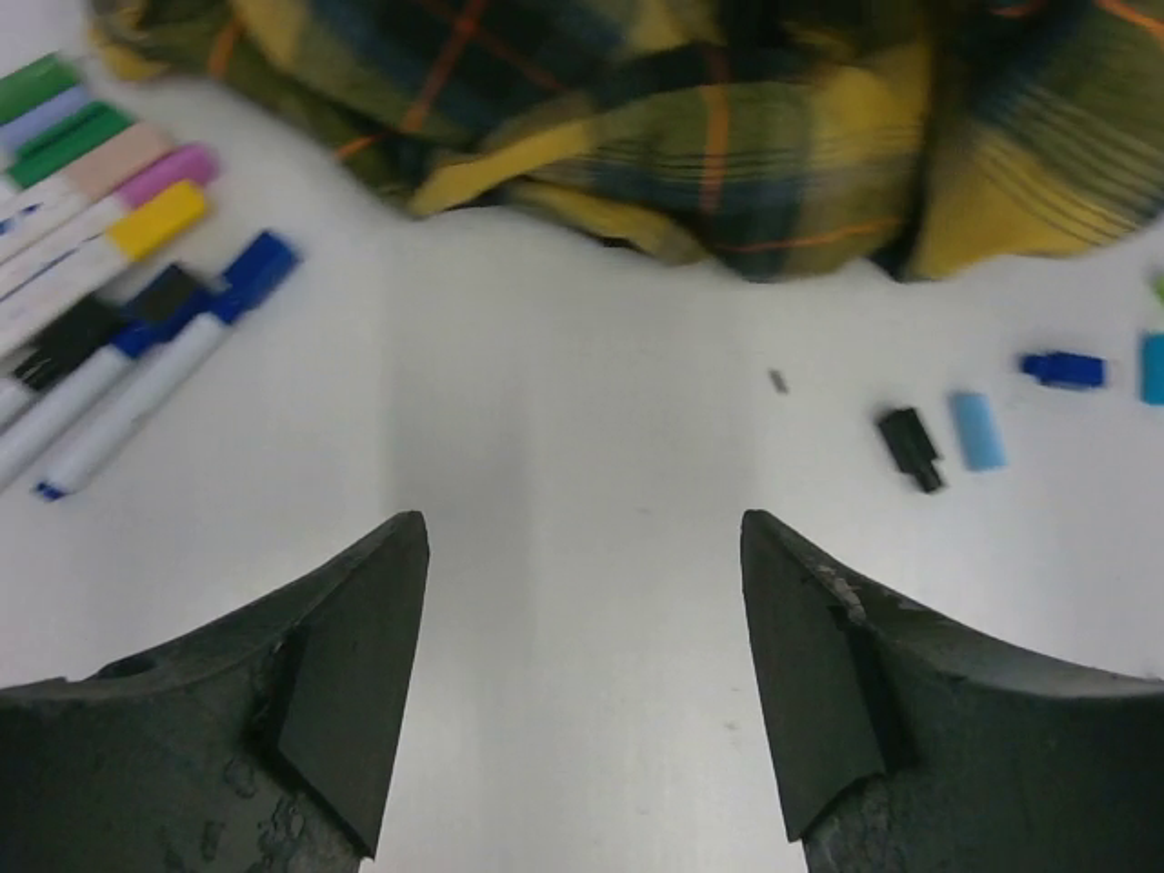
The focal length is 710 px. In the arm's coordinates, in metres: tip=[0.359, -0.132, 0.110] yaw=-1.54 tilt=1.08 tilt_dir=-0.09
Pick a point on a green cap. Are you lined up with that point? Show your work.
Green cap: at (46, 77)
Going straight down, the gripper lands at: (526, 543)
Gap right in the picture ≈ -0.154 m
Gap up in the picture ≈ 0.144 m
Picture right, in the arm's axes = (cos(yaw), sin(yaw)) = (cos(-1.54), sin(-1.54)) = (0.031, -1.000)
Picture up, in the arm's axes = (-sin(yaw), cos(yaw)) = (1.000, 0.031)
Move = gap right × picture right + gap up × picture up = -0.154 × (0.031, -1.000) + 0.144 × (1.000, 0.031) = (0.139, 0.158) m
New position = tip + move = (0.359, -0.132) + (0.139, 0.158) = (0.498, 0.026) m
Distance to move = √(0.139² + 0.158²) = 0.210 m
Lined up (within 0.02 m)? 0.210 ≥ 0.02, so no
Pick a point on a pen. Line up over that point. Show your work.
Pen: at (268, 259)
Going straight down, the gripper lands at: (526, 543)
Gap right in the picture ≈ -0.085 m
Gap up in the picture ≈ 0.089 m
Picture right, in the arm's axes = (cos(yaw), sin(yaw)) = (cos(-1.54), sin(-1.54)) = (0.031, -1.000)
Picture up, in the arm's axes = (-sin(yaw), cos(yaw)) = (1.000, 0.031)
Move = gap right × picture right + gap up × picture up = -0.085 × (0.031, -1.000) + 0.089 × (1.000, 0.031) = (0.086, 0.088) m
New position = tip + move = (0.359, -0.132) + (0.086, 0.088) = (0.445, -0.044) m
Distance to move = √(0.086² + 0.088²) = 0.123 m
Lined up before the move (within 0.02 m)? 0.123 ≥ 0.02, so no
